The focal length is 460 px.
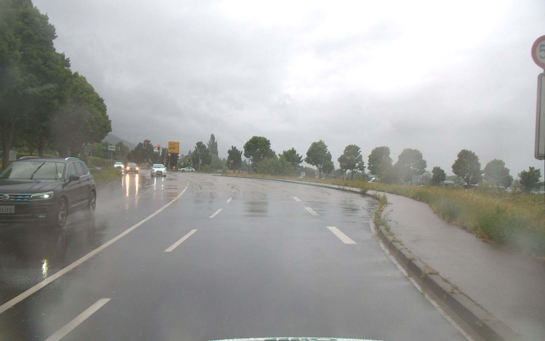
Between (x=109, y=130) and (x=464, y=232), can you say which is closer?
(x=464, y=232)

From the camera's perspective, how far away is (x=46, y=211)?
1074 cm

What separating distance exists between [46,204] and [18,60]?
19.1 m

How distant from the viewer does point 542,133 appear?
837 cm

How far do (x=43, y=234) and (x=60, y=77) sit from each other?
85.2ft

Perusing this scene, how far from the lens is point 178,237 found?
9520 millimetres

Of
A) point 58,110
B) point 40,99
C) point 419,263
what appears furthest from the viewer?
point 58,110

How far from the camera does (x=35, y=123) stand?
37484 millimetres

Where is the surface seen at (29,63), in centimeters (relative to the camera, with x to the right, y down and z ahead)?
(-1714, -688, 3181)

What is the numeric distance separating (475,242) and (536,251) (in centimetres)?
117

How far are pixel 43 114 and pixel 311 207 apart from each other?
88.0 ft

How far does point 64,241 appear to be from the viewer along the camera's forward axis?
11147 millimetres

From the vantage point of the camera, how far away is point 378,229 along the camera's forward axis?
1162 cm

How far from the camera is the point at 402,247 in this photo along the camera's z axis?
8.44 meters

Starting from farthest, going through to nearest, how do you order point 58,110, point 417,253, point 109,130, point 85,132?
1. point 109,130
2. point 85,132
3. point 58,110
4. point 417,253

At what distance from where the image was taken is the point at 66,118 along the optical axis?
4216cm

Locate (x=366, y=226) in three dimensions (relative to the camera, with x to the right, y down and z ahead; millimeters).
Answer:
(2472, 1545, 12731)

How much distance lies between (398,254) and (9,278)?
28.3 feet

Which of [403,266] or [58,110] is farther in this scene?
[58,110]

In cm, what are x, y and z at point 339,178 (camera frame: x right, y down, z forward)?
(714, 121, 5226)

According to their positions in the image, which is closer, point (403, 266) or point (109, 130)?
point (403, 266)

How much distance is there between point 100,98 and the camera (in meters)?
62.1

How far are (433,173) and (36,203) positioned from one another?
8.90 metres
